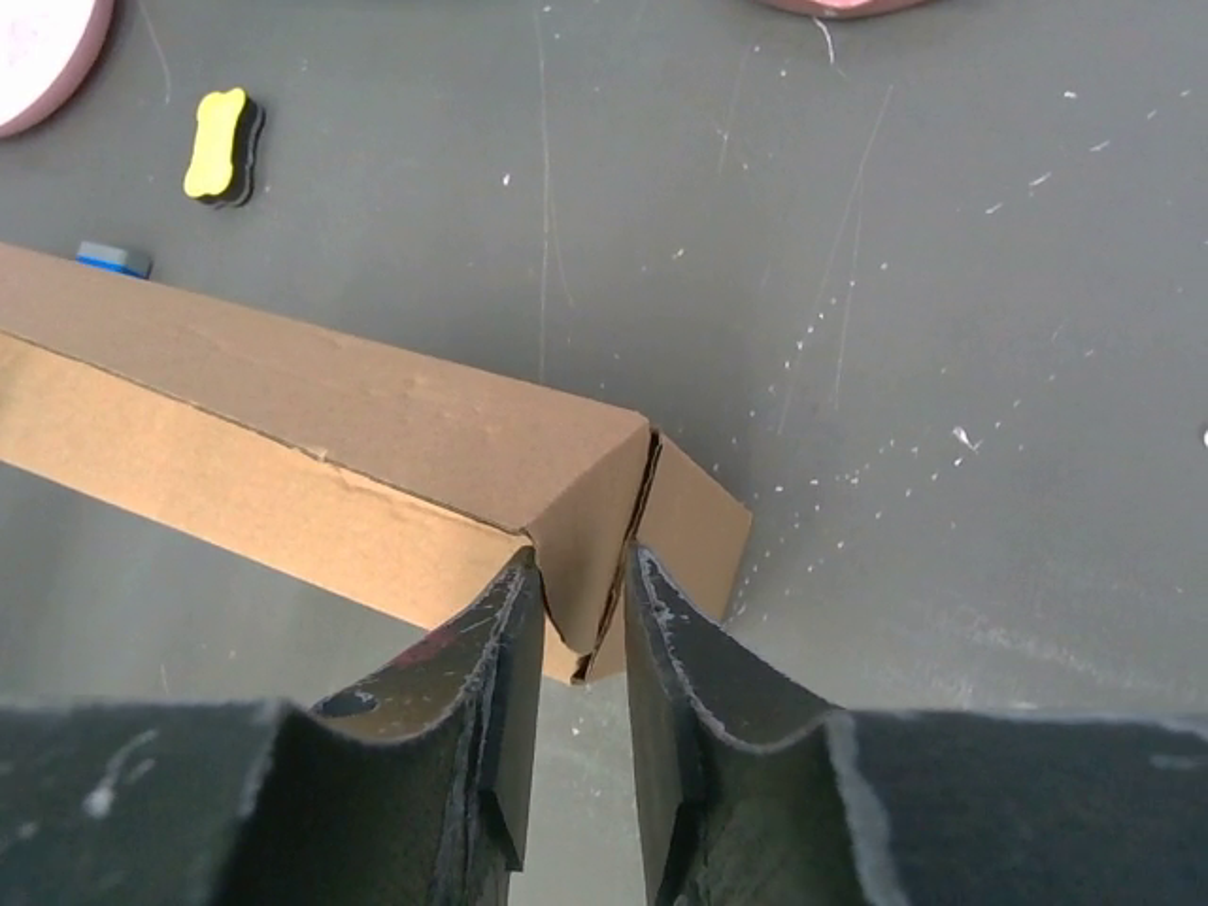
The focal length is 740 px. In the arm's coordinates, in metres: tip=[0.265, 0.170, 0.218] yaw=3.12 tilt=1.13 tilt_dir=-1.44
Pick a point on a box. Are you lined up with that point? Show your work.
Box: at (380, 472)
Going straight down, the gripper lands at: (729, 602)
Gap right in the image ≈ -0.054 m
Gap up in the image ≈ 0.023 m
Image right, in the arm's axes = (cos(yaw), sin(yaw)) = (cos(3.12), sin(3.12)) = (-1.000, 0.022)
Image up, in the arm's axes = (-sin(yaw), cos(yaw)) = (-0.022, -1.000)
Move = gap right × image right + gap up × image up = -0.054 × (-1.000, 0.022) + 0.023 × (-0.022, -1.000) = (0.053, -0.024) m
Goal = tip + move = (0.265, 0.170) + (0.053, -0.024) = (0.318, 0.146) m
Length of the move = √(0.053² + (-0.024)²) = 0.058 m
Lined up (within 0.02 m)? 0.058 ≥ 0.02, so no
